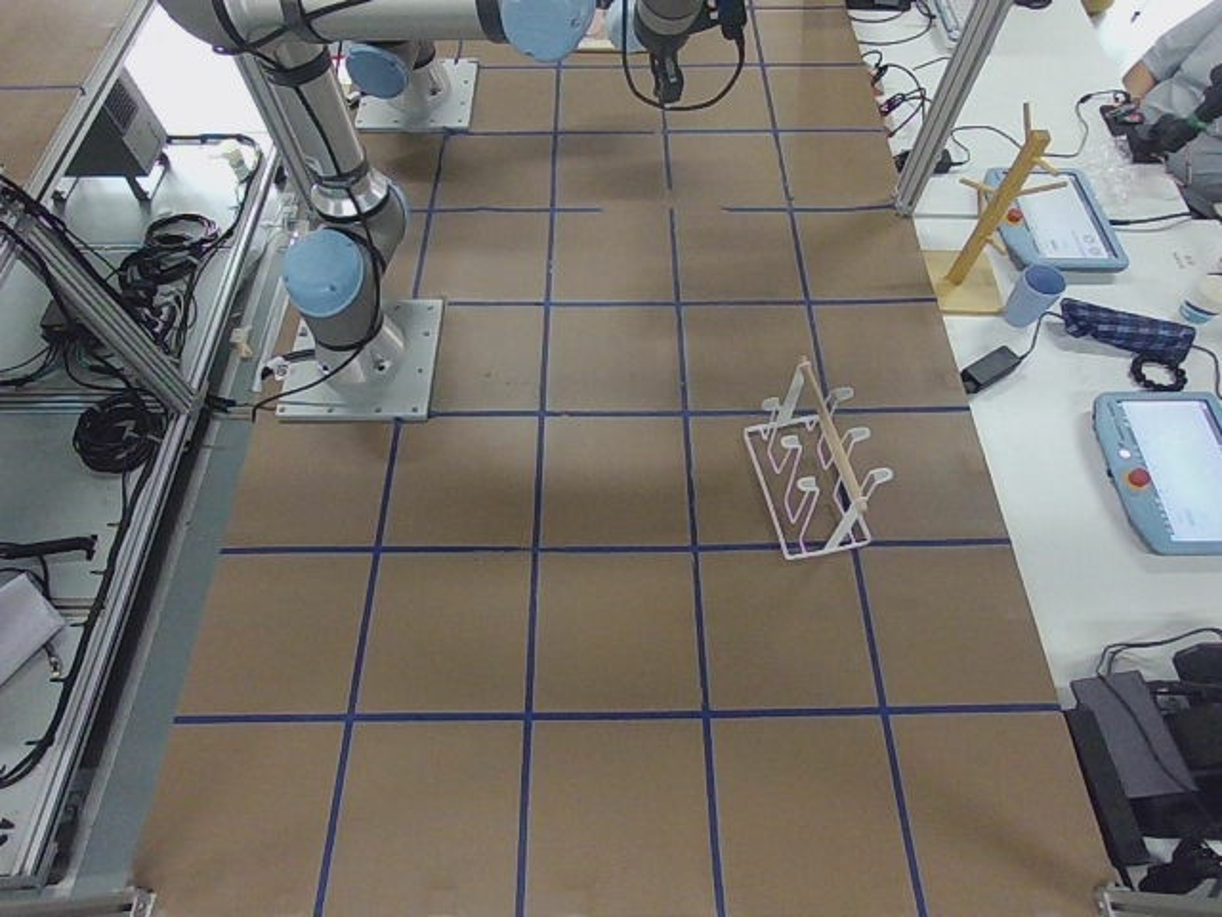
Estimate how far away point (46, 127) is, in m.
1.505
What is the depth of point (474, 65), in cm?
163.9
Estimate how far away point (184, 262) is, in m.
2.219
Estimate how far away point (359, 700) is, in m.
0.957
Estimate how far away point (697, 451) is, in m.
1.144
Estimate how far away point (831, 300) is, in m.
1.300
